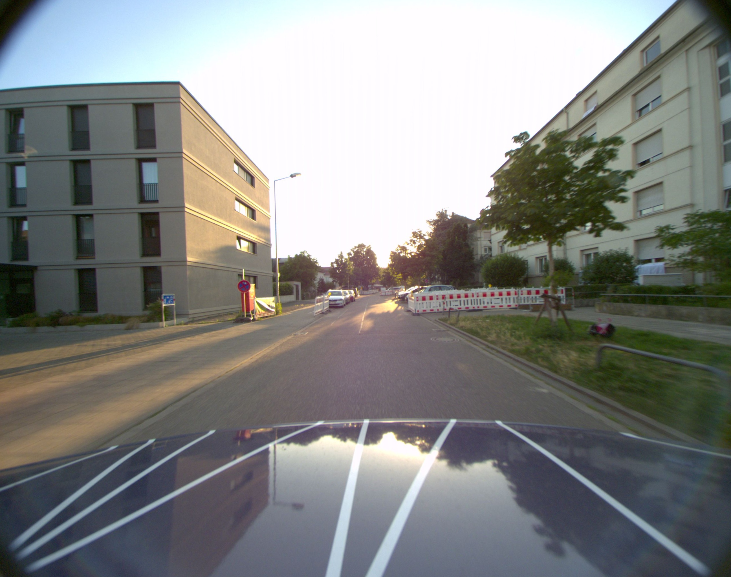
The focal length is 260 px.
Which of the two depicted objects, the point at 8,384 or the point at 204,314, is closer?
the point at 8,384

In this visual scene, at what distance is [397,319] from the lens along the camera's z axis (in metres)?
12.9

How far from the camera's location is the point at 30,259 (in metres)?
13.7

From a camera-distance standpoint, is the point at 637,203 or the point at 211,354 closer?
the point at 211,354

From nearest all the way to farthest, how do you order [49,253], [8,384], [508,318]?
[8,384] < [508,318] < [49,253]

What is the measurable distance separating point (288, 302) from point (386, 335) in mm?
24149

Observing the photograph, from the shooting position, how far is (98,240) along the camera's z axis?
13.7 m

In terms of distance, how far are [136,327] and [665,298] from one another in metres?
20.8

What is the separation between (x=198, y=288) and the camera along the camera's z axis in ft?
48.2

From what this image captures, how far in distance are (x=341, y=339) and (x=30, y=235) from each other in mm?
18433

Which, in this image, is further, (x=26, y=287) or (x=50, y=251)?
(x=26, y=287)

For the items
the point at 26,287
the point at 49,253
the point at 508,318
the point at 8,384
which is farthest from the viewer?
the point at 26,287

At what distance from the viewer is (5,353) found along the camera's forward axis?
27.7 feet

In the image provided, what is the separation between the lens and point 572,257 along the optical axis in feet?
69.5

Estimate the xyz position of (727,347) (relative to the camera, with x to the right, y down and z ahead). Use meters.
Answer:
(7.60, 1.18, 5.41)

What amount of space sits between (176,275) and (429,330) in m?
13.4

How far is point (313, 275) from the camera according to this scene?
154 ft

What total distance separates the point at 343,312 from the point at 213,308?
805cm

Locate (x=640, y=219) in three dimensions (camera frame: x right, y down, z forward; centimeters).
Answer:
(1670, -438, 1565)

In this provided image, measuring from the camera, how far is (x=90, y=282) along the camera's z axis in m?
13.9

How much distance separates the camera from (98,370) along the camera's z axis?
5.82 metres

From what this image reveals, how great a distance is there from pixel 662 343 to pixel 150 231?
2324 centimetres

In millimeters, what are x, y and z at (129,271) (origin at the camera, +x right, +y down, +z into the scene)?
(-12706, -1048, 13709)
